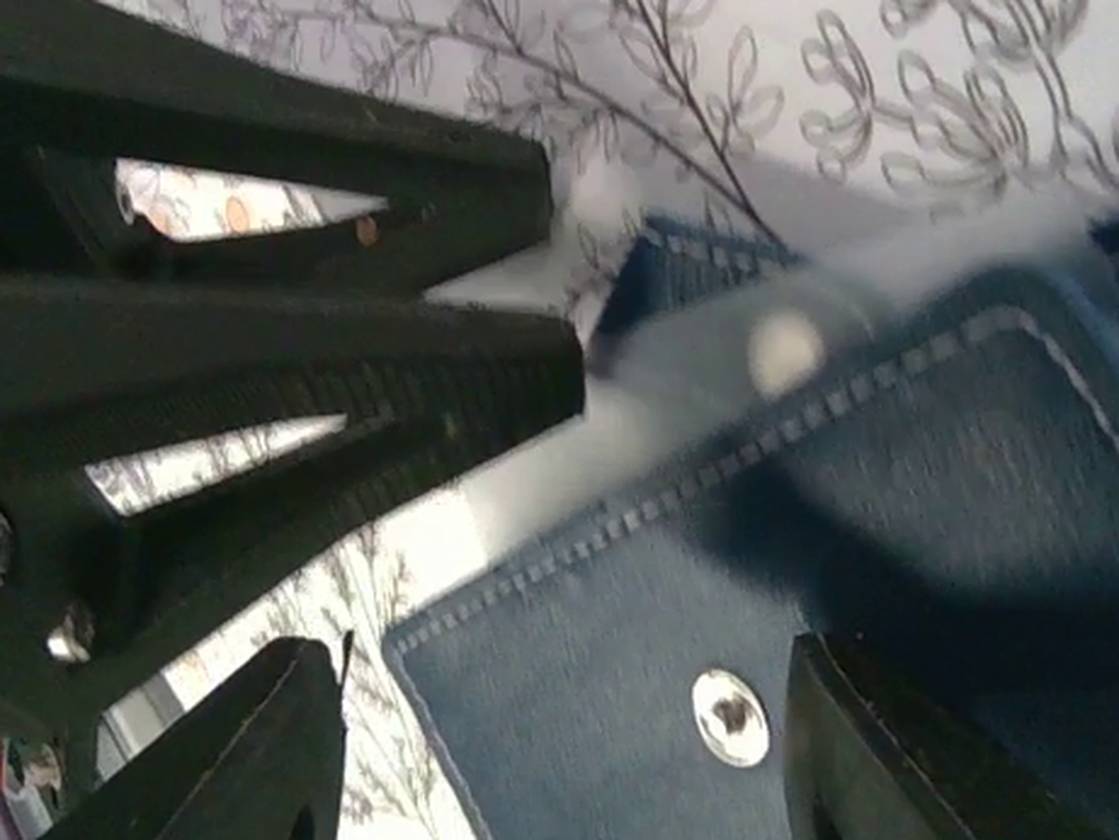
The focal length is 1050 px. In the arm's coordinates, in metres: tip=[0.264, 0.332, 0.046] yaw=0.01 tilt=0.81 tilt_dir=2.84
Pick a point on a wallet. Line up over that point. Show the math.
Wallet: pixel (1032, 503)
Spot straight below the gripper: (774, 581)
Offset right in the image ≈ 0.027 m
Offset up in the image ≈ 0.016 m
Image right, in the arm's axes = (cos(yaw), sin(yaw)) = (cos(0.01), sin(0.01)) = (1.000, 0.010)
Image up, in the arm's axes = (-sin(yaw), cos(yaw)) = (-0.010, 1.000)
Move = offset right × image right + offset up × image up = 0.027 × (1.000, 0.010) + 0.016 × (-0.010, 1.000) = (0.027, 0.016) m
New position = tip + move = (0.264, 0.332) + (0.027, 0.016) = (0.291, 0.348) m
Length of the move = √(0.027² + 0.016²) = 0.031 m
Lined up to begin with (within 0.02 m)? 0.031 ≥ 0.02, so no
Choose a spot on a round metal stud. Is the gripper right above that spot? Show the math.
Round metal stud: pixel (734, 724)
Spot straight below the gripper: (774, 581)
Offset right in the image ≈ -0.004 m
Offset up in the image ≈ -0.020 m
Image right, in the arm's axes = (cos(yaw), sin(yaw)) = (cos(0.01), sin(0.01)) = (1.000, 0.010)
Image up, in the arm's axes = (-sin(yaw), cos(yaw)) = (-0.010, 1.000)
Move = offset right × image right + offset up × image up = -0.004 × (1.000, 0.010) + (-0.020) × (-0.010, 1.000) = (-0.004, -0.020) m
New position = tip + move = (0.264, 0.332) + (-0.004, -0.020) = (0.260, 0.312) m
Length of the move = √((-0.004)² + (-0.020)²) = 0.02040 m
Lined up (within 0.02 m)? 0.02040 ≥ 0.02, so no
